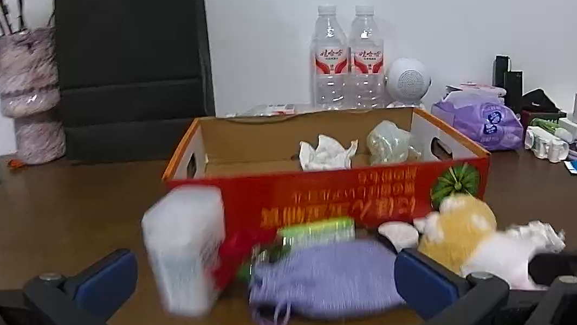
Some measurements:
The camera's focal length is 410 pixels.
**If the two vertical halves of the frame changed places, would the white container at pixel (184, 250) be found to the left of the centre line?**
No.

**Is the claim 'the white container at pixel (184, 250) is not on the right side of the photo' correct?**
Yes.

